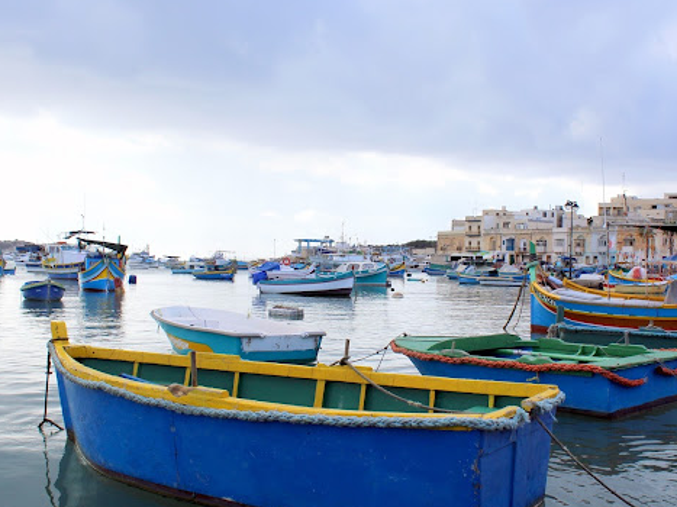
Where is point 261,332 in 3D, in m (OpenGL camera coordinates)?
(-1.95, -2.02, -18.17)

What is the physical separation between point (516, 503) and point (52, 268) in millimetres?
73006

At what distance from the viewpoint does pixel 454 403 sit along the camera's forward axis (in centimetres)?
761

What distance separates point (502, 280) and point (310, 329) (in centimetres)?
5891

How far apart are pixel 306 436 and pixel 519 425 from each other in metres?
1.96

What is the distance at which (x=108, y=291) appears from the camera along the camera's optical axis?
5119cm

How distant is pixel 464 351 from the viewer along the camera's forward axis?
43.5 feet

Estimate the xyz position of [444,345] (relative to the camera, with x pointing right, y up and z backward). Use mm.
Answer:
(2068, -1798, -13592)

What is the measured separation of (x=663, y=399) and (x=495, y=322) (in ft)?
63.3

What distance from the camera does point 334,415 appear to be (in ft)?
21.0

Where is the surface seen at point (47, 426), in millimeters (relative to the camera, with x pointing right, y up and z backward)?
(-4632, -2765, -11569)

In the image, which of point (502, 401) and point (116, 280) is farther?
point (116, 280)

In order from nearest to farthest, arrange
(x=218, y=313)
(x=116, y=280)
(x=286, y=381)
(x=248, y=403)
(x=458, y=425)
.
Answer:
(x=458, y=425)
(x=248, y=403)
(x=286, y=381)
(x=218, y=313)
(x=116, y=280)

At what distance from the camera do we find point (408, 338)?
1493 centimetres

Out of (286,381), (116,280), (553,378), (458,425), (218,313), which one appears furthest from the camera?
(116,280)

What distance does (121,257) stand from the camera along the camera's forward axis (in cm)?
5380

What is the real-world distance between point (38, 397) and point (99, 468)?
5595mm

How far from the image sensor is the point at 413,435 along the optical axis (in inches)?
241

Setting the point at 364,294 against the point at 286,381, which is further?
the point at 364,294

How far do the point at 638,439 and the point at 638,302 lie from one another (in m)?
12.9

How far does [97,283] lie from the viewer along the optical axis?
50.6 metres

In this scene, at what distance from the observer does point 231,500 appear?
23.8 feet

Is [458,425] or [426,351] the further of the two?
[426,351]
